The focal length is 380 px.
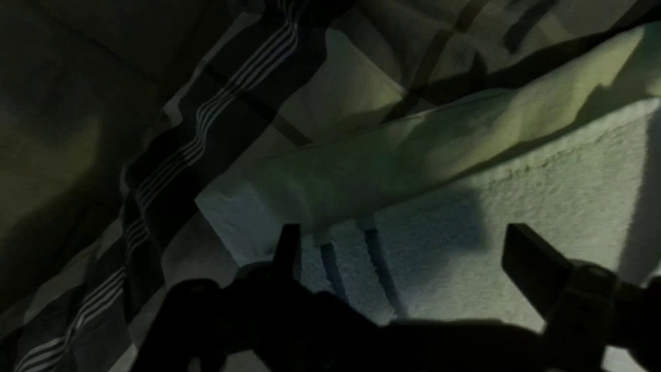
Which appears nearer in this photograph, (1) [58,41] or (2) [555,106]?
(2) [555,106]

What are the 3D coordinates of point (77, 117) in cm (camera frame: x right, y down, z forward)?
(-51.0, -14.2, 75.7)

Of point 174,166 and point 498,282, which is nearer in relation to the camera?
point 498,282

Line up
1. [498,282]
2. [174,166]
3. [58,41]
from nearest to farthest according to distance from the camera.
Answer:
1. [498,282]
2. [174,166]
3. [58,41]

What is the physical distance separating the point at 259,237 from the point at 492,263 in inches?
4.96

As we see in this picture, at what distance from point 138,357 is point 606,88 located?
22.8 centimetres

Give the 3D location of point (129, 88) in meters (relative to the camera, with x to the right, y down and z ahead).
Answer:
(-0.407, -0.201, 0.761)

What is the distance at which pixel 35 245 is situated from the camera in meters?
0.832

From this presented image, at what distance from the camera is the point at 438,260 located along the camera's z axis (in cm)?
18.4

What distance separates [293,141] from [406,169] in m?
0.090

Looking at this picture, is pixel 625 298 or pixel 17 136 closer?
pixel 625 298

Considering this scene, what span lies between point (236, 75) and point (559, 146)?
0.250m

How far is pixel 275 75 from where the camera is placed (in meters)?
0.298

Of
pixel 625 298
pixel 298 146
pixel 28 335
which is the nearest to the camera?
pixel 625 298

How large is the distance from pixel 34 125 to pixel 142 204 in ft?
2.010

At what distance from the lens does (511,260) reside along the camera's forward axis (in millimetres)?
154

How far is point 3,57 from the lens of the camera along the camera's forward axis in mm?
701

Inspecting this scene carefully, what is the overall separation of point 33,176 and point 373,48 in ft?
2.738

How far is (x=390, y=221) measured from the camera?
0.187m

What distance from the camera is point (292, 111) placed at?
0.266 m

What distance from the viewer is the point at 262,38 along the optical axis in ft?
1.051

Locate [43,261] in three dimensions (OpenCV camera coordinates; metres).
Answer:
(-0.648, 0.162, 0.850)

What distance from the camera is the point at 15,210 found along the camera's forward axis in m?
0.797
